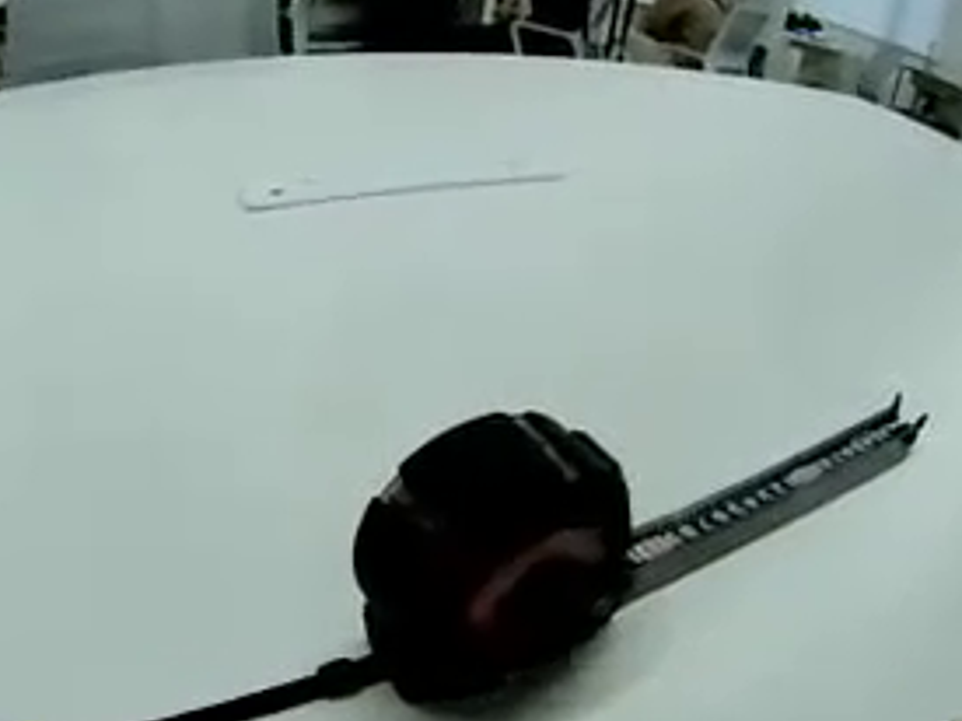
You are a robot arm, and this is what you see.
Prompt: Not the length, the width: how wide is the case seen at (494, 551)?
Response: 84 mm

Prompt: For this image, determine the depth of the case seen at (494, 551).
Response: 195 mm

